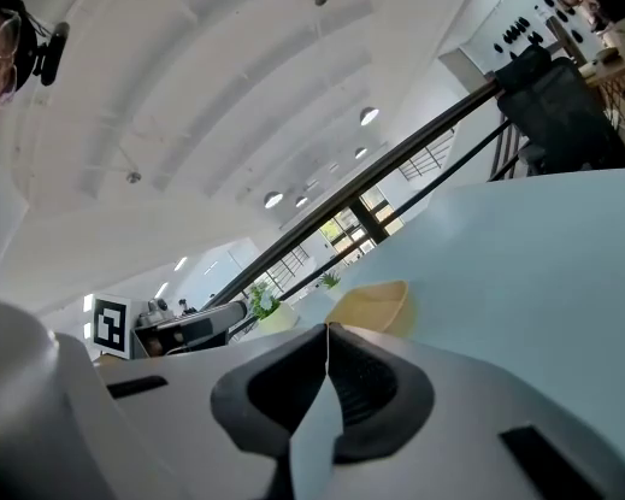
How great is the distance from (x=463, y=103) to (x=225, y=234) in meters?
4.963

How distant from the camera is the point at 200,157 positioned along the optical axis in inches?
125.22

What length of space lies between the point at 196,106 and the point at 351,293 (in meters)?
3.610

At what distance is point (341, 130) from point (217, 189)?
4.250 m

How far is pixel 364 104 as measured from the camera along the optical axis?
4.450 metres

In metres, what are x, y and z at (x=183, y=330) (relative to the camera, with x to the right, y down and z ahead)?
(-0.141, 0.089, 0.171)

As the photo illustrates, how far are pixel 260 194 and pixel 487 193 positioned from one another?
608.2cm

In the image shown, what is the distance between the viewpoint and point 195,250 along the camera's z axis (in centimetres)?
346.9

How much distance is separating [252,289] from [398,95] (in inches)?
217.04

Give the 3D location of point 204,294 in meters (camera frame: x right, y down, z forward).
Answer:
(-3.494, 1.465, 5.441)

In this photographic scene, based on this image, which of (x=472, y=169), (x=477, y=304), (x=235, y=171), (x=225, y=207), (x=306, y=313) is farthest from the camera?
(x=225, y=207)

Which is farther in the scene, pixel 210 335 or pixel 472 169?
pixel 472 169

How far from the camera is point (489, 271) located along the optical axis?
189 millimetres

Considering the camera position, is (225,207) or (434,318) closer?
(434,318)

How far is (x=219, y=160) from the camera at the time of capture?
3644 mm

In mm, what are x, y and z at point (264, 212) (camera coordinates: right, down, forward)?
(-1730, -1312, 6316)

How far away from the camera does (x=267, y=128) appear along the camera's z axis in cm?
366.9

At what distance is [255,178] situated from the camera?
508.3 cm

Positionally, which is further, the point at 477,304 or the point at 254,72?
the point at 254,72

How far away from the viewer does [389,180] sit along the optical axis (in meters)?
6.275

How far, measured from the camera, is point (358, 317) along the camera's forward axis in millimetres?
348

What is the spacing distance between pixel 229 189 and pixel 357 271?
5.160 m

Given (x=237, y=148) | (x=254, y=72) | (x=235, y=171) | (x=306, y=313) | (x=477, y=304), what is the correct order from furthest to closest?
(x=235, y=171), (x=237, y=148), (x=254, y=72), (x=306, y=313), (x=477, y=304)
